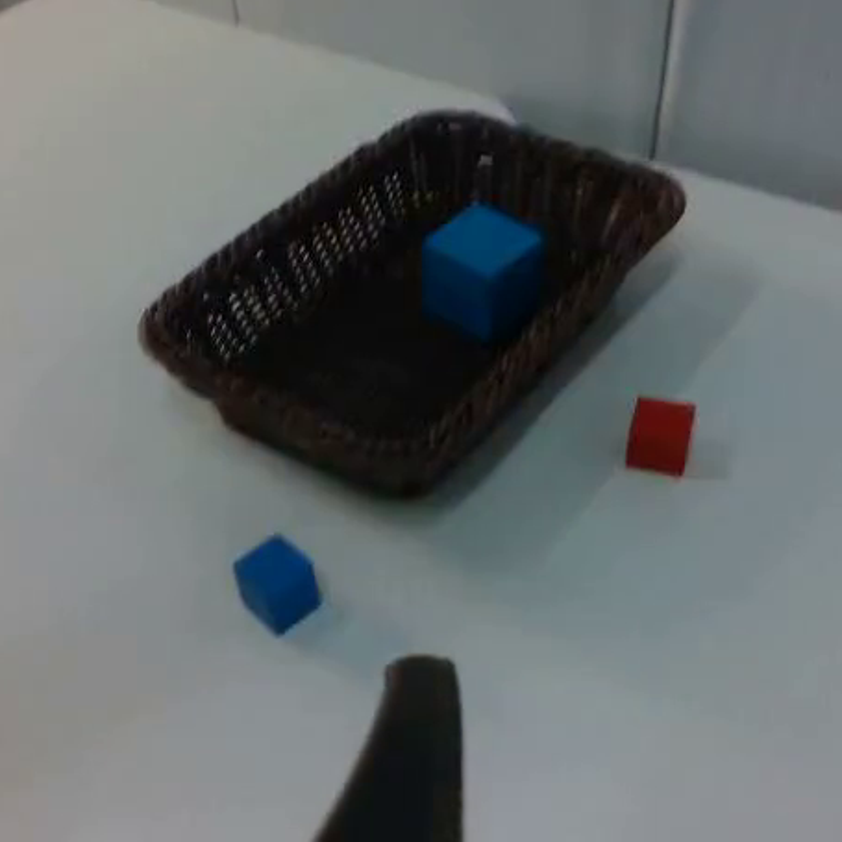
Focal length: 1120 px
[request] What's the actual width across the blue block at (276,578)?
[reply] 3.7cm
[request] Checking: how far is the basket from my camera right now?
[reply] 66.9cm
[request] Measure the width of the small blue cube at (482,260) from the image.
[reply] 7.5cm
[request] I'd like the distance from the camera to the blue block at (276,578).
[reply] 51.1cm
